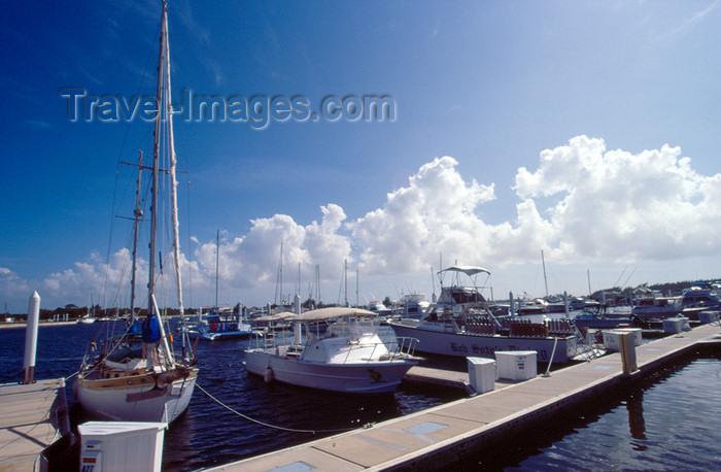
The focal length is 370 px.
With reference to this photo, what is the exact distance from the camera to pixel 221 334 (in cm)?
5297

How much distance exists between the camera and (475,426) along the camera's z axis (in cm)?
878

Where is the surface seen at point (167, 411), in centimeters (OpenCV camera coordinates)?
(-633, 576, 1204)

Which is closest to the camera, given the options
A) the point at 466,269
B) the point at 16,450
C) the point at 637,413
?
the point at 16,450

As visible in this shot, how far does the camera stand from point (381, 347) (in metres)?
17.3

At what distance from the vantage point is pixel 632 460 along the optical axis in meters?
8.21

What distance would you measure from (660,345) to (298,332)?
22.9 m

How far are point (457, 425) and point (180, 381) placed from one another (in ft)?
28.6

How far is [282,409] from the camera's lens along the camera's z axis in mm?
15438

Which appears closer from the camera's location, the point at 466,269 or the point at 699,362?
the point at 699,362

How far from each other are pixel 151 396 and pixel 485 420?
999 centimetres

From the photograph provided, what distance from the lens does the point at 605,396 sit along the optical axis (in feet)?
43.9

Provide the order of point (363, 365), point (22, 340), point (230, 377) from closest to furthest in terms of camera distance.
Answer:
point (363, 365) → point (230, 377) → point (22, 340)

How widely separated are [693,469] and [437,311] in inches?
825

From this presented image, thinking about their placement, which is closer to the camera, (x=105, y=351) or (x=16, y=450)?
(x=16, y=450)

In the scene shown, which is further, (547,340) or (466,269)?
(466,269)

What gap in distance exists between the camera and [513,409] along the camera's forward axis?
1023cm

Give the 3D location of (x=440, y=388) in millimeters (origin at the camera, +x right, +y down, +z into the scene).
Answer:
(3633, 6915, 16719)

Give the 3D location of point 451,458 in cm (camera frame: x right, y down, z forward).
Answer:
(190, 463, 766)

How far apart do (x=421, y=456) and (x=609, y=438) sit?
20.3ft

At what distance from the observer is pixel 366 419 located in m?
13.4

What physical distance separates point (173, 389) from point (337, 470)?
26.2 ft

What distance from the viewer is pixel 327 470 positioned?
250 inches
